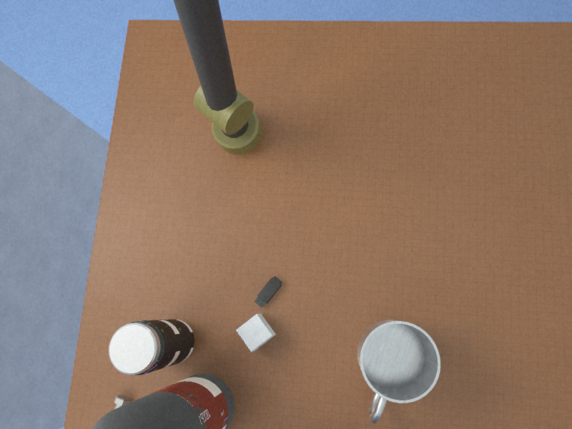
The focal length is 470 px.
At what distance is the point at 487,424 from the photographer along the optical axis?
1.976ft

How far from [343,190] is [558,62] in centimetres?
36.4

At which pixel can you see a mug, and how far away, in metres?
(397, 364), 0.625 metres

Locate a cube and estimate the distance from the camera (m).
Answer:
(255, 332), 0.622 m

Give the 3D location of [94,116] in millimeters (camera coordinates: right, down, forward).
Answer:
(-711, -364, 1754)

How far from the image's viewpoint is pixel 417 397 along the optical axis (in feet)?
1.751

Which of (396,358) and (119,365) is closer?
(119,365)

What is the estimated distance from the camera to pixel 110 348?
532mm

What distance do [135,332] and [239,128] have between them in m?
0.289

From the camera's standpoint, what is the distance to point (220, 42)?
0.484 metres

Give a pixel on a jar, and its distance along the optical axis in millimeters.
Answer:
(150, 345), 528 millimeters

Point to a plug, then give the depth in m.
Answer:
[268, 291], 0.658 m

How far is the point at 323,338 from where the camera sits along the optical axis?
2.118ft

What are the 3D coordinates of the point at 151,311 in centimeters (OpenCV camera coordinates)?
(-19.3, 13.9, 67.9)

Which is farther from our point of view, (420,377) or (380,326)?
(420,377)

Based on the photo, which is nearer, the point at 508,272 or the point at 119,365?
the point at 119,365

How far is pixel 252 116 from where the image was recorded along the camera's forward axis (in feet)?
2.248

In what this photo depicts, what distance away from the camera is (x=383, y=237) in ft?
2.179

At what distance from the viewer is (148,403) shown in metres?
0.442

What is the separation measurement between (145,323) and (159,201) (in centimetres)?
21.8

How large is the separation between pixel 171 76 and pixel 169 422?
52.6 centimetres
